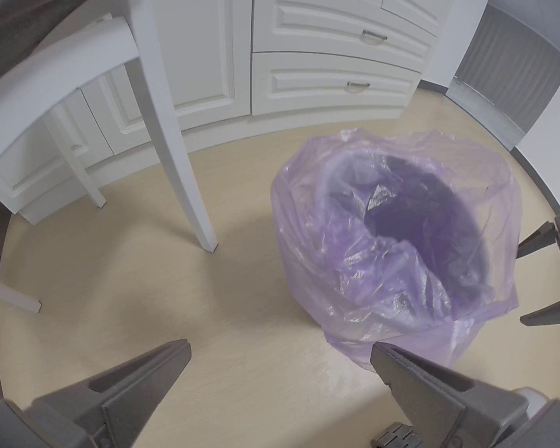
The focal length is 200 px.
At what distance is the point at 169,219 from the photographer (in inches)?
17.28

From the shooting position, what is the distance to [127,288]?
336 mm

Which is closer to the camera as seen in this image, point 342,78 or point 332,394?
point 332,394

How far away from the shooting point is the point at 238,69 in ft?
1.442

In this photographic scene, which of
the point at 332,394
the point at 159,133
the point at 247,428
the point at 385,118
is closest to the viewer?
the point at 159,133

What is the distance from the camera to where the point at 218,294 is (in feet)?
1.158

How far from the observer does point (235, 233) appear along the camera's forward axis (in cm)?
43.2

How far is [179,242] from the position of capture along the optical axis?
1.338 feet

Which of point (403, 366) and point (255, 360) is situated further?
point (255, 360)

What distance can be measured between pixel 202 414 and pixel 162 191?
513 mm

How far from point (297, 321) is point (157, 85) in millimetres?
387

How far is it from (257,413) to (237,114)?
2.314ft

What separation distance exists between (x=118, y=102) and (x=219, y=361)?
58.9 centimetres

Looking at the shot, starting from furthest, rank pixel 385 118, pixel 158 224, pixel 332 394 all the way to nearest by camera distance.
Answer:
pixel 385 118
pixel 158 224
pixel 332 394

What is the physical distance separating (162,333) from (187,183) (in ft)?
0.892

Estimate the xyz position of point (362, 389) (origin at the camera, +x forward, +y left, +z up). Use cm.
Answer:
(27.0, -15.1, -29.4)

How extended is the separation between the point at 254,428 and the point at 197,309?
235mm

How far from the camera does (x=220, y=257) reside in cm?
39.6

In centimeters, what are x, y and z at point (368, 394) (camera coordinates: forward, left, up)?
(26.4, -16.3, -30.4)

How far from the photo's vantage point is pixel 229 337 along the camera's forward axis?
311mm

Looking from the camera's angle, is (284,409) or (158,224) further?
(158,224)

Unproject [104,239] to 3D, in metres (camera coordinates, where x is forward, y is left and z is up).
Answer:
(0.392, 0.429, -0.028)

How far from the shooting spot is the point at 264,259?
403 millimetres
